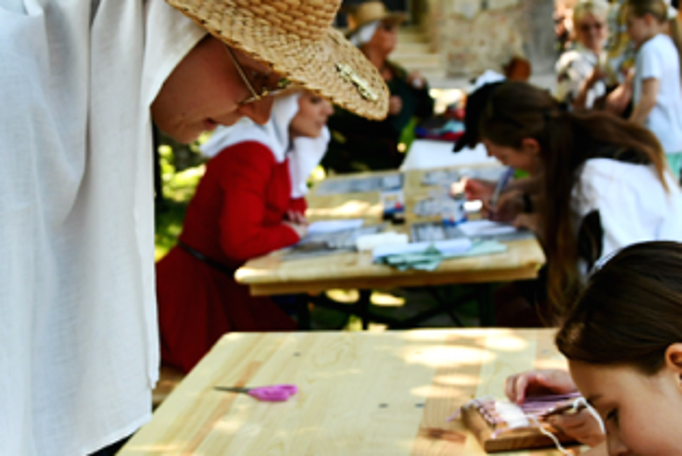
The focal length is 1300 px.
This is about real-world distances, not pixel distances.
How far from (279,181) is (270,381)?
6.65 ft

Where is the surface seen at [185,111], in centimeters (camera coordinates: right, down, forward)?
(-19, -14, 154)

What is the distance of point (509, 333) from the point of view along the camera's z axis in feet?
9.59

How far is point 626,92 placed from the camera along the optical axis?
7055 millimetres

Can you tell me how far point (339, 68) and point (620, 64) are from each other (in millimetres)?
5794

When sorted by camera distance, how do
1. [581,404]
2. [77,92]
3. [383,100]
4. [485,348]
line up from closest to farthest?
[77,92]
[383,100]
[581,404]
[485,348]

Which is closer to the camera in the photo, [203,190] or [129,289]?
[129,289]

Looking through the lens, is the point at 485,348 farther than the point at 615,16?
No

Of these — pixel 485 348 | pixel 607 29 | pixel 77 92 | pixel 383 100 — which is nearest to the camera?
pixel 77 92

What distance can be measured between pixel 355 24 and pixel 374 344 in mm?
6196

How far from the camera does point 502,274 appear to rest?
13.1ft

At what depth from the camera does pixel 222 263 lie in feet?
14.5

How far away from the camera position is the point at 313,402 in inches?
95.1

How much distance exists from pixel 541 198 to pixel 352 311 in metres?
2.10

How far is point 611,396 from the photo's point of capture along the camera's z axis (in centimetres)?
158

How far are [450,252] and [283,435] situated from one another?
1966mm

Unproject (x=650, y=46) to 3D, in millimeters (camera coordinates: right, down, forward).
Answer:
(1581, -927, 6760)

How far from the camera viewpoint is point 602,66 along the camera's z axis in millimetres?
8037

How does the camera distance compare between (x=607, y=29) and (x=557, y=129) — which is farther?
(x=607, y=29)

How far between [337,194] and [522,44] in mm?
8616

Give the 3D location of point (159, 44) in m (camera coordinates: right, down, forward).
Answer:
(-0.20, -0.20, 1.45)

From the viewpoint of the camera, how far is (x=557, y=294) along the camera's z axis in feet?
13.7

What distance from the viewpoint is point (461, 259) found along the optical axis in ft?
13.4
